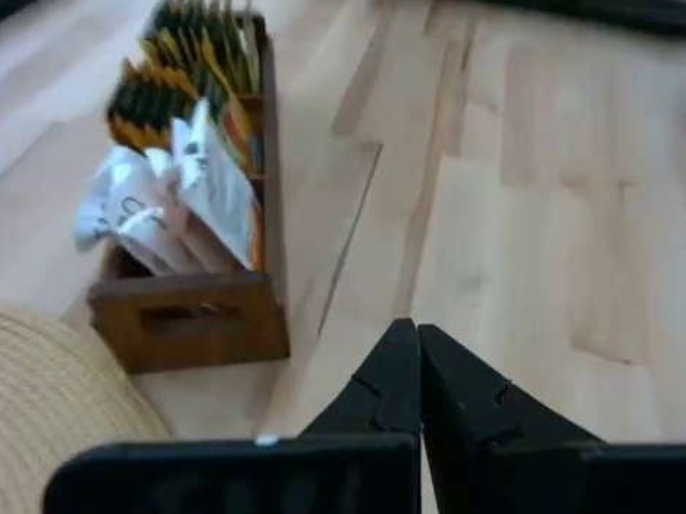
Question: I want the depth gap: how far behind the spot at [632, 435] is the spot at [616, 303]?
Answer: The spot at [616, 303] is 4.8 centimeters farther back.

Question: I want the depth gap: how far behind the spot at [272, 364] is the spot at [50, 141]?
Answer: The spot at [50, 141] is 10.5 centimeters farther back.

Question: I want the depth gap: how far behind the spot at [437, 483] is the spot at [135, 298]?
Answer: The spot at [135, 298] is 12.0 centimeters farther back.

Question: Check whether the distance from the camera to the spot at [608, 187] exceeds 20 centimeters. Reply YES or NO.
Answer: YES.

Question: Any idea how far the spot at [632, 435] is from the spot at [616, 303]?
Answer: My estimate is 7.9 centimeters.

Question: Please compute the straight-line distance between the spot at [50, 141] and the spot at [608, 187].
Answer: Looks like 39.7 centimeters.

